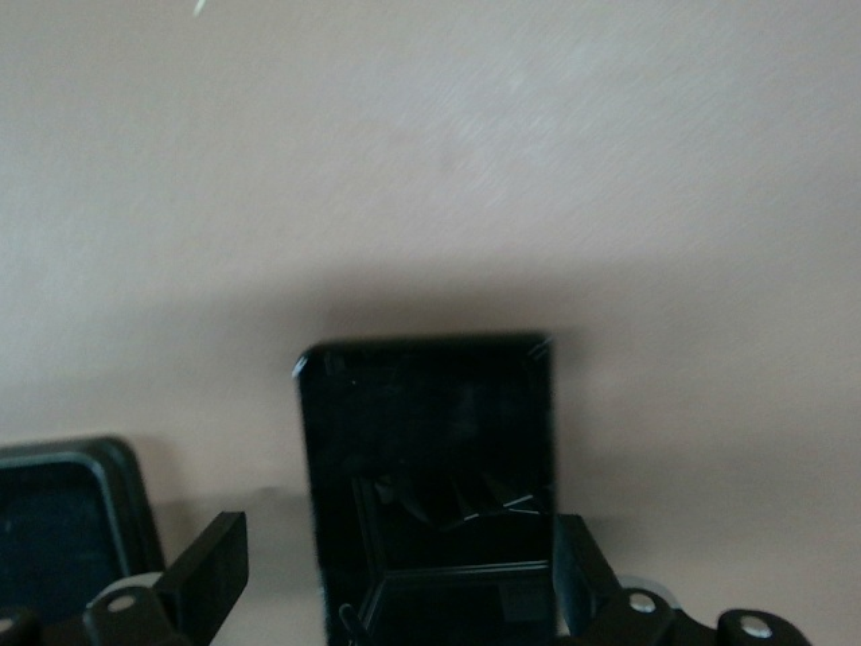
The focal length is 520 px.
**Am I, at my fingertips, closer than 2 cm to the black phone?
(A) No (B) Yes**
(A)

